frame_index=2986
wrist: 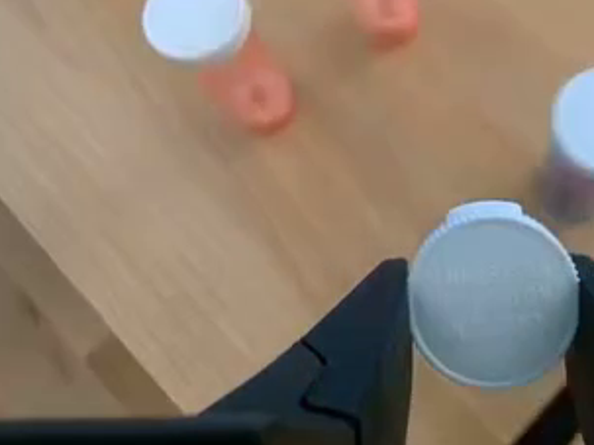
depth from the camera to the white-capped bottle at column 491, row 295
89 mm
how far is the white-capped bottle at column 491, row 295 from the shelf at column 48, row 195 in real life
184 mm
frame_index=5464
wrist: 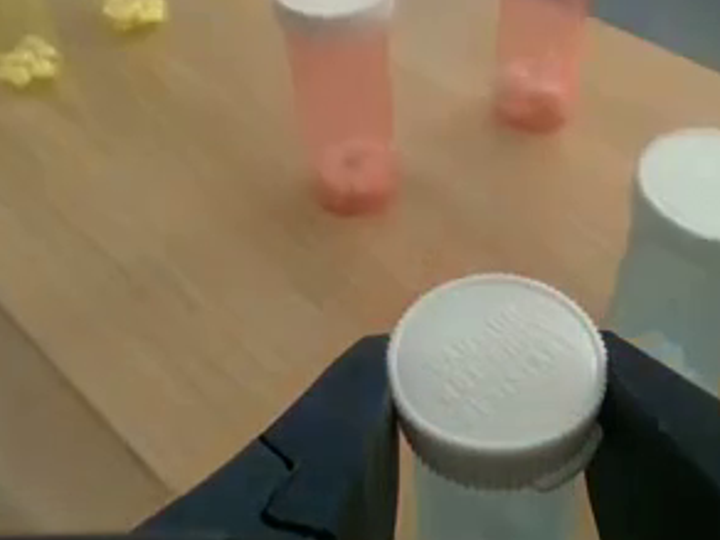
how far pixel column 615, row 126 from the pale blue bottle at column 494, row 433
163 mm
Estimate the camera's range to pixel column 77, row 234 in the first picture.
229 mm
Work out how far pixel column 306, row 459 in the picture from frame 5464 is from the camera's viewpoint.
72 mm
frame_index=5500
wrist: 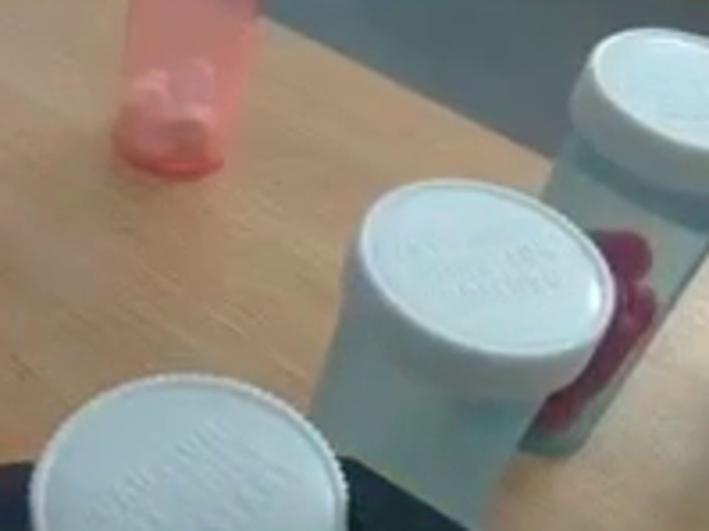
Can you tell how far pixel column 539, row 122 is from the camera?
2061 mm
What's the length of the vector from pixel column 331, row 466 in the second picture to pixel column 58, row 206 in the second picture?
172 mm
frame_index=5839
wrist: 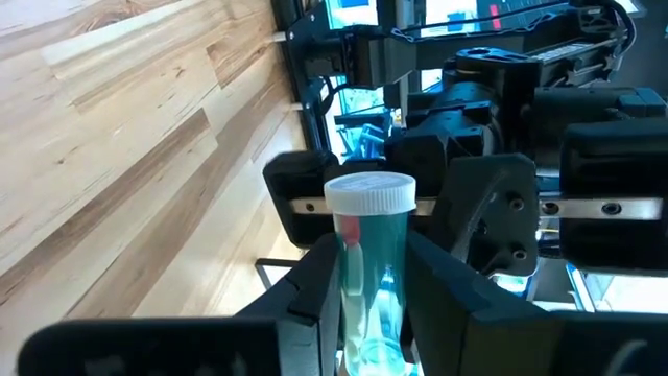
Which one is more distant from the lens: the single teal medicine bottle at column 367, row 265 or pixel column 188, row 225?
pixel column 188, row 225
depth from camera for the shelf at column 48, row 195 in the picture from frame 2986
235 mm
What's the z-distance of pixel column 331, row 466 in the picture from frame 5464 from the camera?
70 mm
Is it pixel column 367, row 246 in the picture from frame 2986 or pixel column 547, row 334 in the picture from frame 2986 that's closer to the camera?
pixel column 547, row 334 in the picture from frame 2986
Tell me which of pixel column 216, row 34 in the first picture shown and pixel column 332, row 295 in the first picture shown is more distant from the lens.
pixel column 332, row 295 in the first picture shown
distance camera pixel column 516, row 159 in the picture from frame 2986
199 mm
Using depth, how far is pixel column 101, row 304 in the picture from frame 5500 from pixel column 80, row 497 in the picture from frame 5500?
105 mm
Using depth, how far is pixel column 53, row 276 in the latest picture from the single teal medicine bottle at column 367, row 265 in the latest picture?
206 mm
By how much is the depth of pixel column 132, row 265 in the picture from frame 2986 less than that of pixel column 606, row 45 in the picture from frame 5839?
114 mm
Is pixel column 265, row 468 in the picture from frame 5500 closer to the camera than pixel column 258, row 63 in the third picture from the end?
yes
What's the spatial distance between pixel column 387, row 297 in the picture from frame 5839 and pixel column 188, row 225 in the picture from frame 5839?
260 mm
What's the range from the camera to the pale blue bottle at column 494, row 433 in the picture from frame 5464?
88 mm
